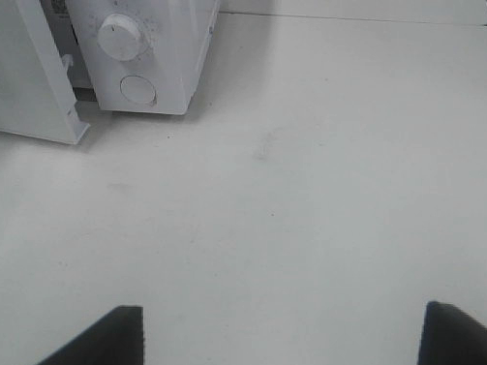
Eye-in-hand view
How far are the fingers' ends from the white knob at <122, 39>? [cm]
39.1
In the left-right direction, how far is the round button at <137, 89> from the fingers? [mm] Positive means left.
+139
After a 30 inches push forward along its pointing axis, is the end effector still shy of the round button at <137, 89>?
no
